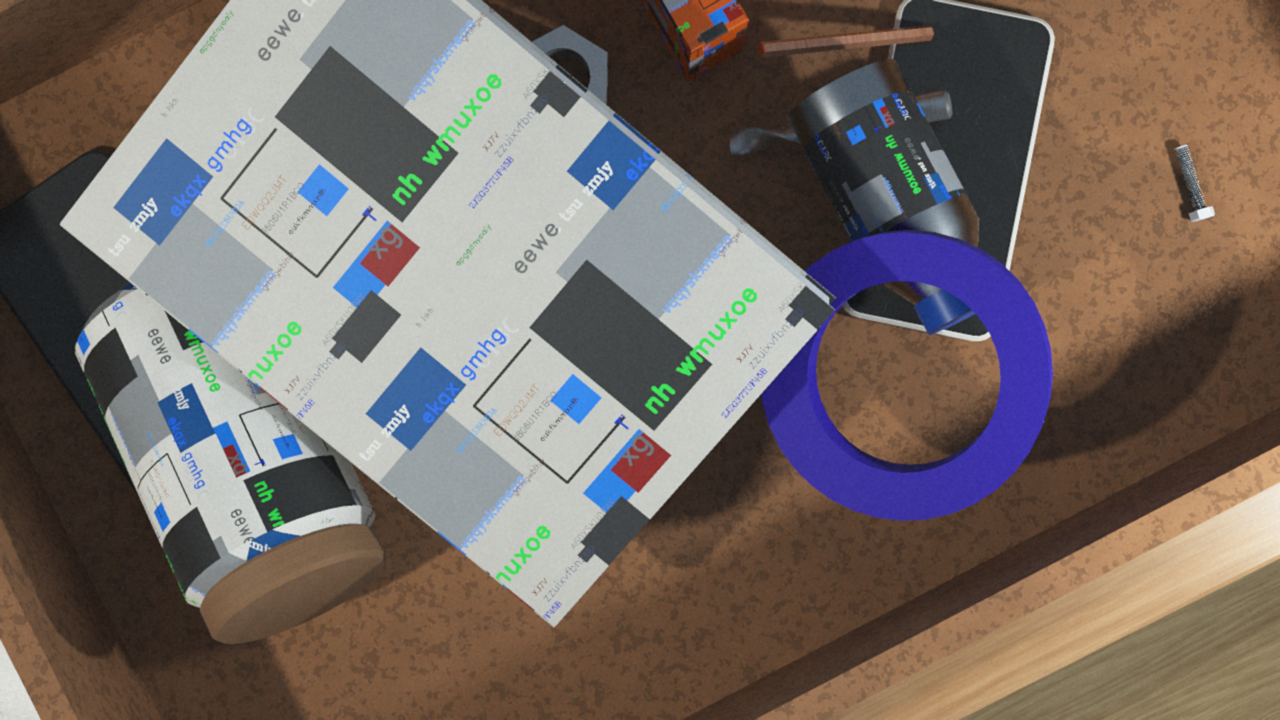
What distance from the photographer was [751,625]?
38.39 inches

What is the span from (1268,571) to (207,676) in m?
0.942

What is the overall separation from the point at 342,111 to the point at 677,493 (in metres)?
0.236

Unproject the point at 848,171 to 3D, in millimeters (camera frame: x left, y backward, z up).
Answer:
(-84, -913, 76)

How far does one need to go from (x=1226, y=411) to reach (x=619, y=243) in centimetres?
29.9

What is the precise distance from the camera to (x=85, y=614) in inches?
37.06

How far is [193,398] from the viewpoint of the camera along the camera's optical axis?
880 millimetres

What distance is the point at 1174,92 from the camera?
3.230 ft

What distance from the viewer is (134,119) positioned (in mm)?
986

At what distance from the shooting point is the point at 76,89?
98.7cm

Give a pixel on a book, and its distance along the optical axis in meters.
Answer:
[451,272], 0.861 meters

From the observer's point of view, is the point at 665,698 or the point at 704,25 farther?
the point at 665,698

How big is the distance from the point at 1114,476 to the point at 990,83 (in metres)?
0.179

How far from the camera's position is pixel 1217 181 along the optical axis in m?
0.983

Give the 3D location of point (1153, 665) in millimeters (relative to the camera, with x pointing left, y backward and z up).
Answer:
(-377, -1654, -224)

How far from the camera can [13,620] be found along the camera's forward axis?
2.821 ft

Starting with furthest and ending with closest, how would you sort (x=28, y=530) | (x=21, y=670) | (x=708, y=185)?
(x=708, y=185), (x=28, y=530), (x=21, y=670)

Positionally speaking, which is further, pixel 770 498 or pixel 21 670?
pixel 770 498
